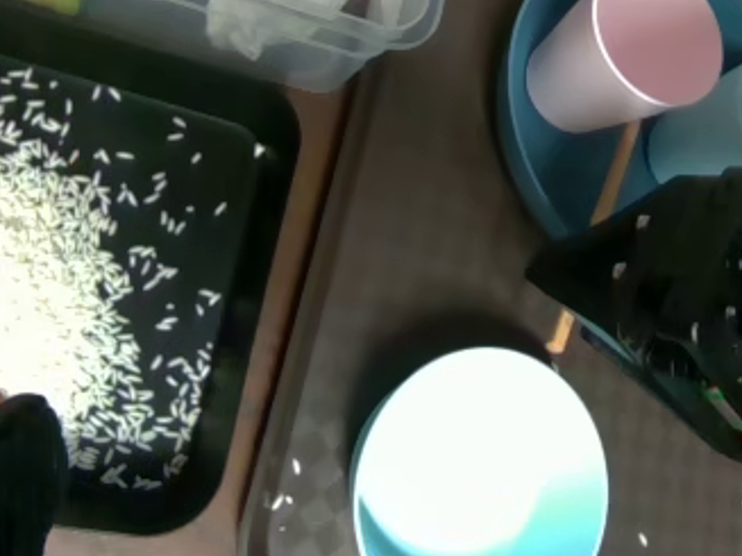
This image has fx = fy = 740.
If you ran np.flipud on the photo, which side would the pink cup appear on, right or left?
Right.
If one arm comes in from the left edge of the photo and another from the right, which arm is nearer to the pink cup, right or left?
Right.
